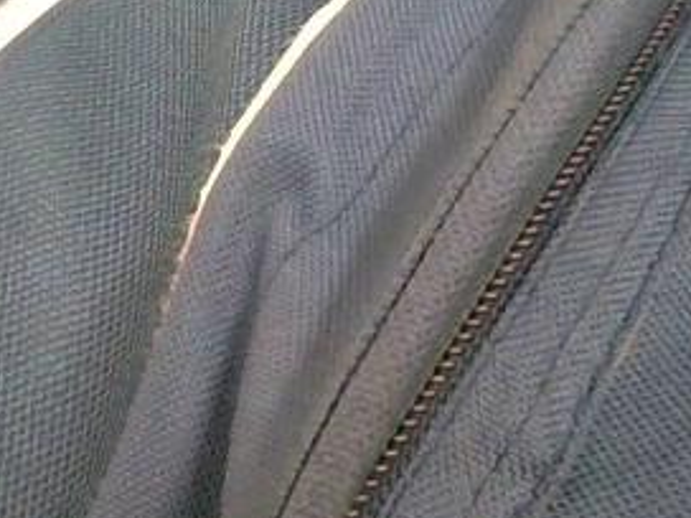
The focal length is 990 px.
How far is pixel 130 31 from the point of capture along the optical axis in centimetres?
20.4

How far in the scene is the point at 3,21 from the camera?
23.4cm

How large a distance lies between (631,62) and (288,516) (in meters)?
0.08

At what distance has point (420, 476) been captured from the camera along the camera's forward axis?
4.48 inches

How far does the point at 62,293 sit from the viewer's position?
0.552 ft

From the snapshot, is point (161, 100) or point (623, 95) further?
point (161, 100)

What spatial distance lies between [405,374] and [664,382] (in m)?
0.04

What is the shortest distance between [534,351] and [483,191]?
2.1 centimetres

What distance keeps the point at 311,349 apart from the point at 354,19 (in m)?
0.06

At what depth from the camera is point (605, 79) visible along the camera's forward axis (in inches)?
5.49

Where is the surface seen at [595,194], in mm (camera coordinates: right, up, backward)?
(33, 8, -138)

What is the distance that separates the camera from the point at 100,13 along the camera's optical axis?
0.21 meters

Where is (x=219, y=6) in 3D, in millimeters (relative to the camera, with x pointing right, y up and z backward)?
(-26, 50, -202)

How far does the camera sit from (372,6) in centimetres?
15.5

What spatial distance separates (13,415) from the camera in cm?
15.3

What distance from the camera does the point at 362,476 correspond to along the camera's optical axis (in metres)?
0.10

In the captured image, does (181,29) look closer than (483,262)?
No

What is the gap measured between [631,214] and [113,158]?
95 millimetres

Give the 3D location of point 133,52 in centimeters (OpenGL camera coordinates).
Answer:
(-4.3, 4.2, -20.1)

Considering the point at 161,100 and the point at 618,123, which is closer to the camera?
the point at 618,123
